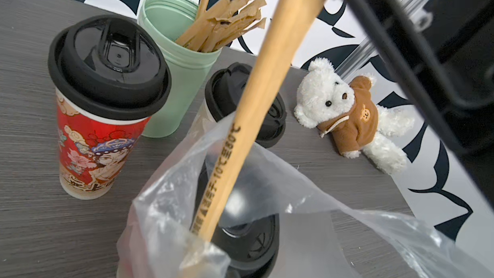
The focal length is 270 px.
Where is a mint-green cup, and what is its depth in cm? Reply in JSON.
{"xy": [167, 11], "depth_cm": 35.5}
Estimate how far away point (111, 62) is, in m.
0.192
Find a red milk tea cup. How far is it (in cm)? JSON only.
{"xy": [108, 71], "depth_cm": 18.4}
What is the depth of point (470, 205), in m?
0.606
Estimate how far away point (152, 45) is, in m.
0.218
